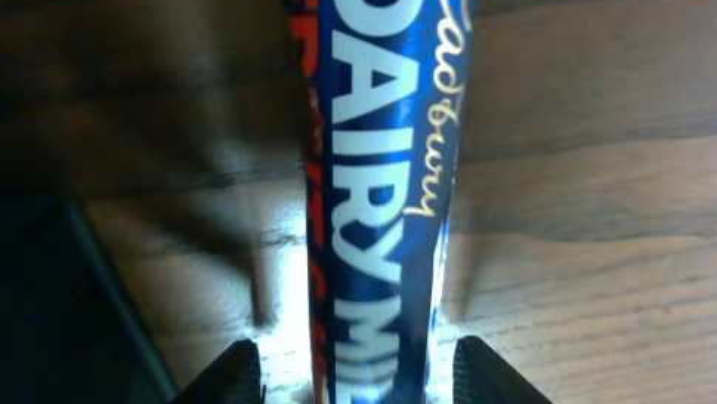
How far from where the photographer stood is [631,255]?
96mm

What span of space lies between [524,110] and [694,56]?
0.028 meters

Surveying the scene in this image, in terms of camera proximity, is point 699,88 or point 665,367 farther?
point 665,367

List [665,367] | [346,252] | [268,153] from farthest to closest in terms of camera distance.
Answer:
[665,367] → [268,153] → [346,252]

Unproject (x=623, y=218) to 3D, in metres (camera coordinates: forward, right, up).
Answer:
(0.092, 0.050, -0.003)

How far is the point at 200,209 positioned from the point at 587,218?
7.4 cm

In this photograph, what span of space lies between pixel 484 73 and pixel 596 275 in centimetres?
5.0

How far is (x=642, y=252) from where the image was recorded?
0.314 feet

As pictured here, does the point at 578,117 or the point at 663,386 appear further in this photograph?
the point at 663,386

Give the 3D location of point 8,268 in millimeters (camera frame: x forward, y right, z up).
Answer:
(75, -56, -11)

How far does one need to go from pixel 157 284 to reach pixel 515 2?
8.4 centimetres

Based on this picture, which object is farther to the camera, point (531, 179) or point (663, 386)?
point (663, 386)

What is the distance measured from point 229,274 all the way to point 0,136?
4.7cm

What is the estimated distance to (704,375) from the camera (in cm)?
11.2

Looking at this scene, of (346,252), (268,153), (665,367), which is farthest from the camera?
(665,367)

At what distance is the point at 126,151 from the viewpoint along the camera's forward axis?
0.084m

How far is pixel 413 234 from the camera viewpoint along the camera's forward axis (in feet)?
0.207

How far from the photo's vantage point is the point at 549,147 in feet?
0.279

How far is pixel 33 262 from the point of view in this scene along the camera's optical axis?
79 mm

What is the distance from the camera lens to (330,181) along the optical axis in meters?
0.062

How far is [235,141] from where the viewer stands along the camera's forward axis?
3.29 inches

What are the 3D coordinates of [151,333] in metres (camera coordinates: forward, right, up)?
(0.103, -0.045, -0.029)

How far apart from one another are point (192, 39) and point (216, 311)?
55 mm
